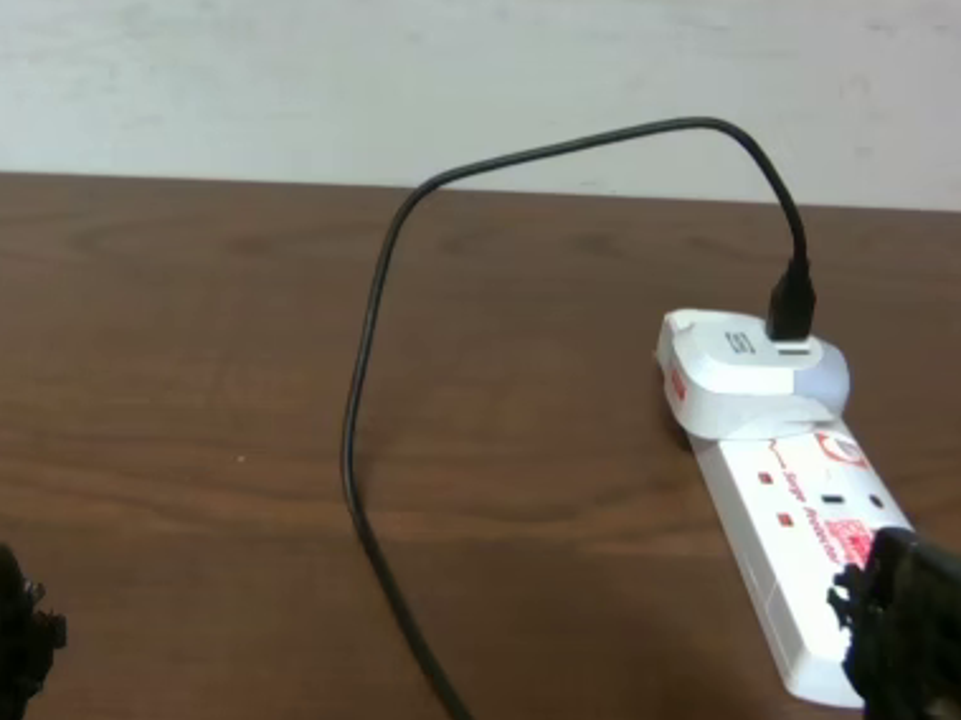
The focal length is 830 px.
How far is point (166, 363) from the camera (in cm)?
41.6
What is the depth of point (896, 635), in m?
0.084
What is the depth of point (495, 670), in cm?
27.1
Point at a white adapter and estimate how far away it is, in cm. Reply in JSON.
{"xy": [756, 391], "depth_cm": 32.6}
